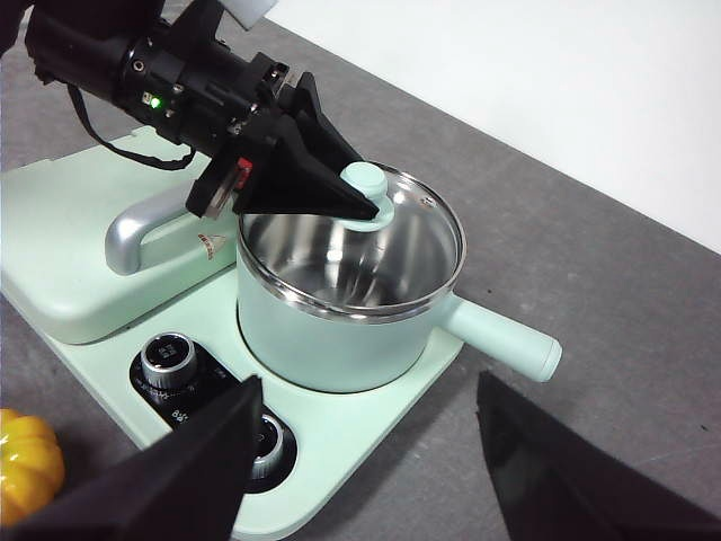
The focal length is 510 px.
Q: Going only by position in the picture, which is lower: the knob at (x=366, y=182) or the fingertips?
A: the fingertips
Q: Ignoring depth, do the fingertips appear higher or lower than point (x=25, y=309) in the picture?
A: lower
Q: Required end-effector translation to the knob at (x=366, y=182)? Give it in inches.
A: left 0, then up 0, then forward 9
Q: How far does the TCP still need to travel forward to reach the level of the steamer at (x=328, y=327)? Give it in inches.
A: 6
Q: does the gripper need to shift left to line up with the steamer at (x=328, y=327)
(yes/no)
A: yes
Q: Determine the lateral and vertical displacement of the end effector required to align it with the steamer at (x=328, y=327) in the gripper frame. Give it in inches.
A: left 1, then down 3
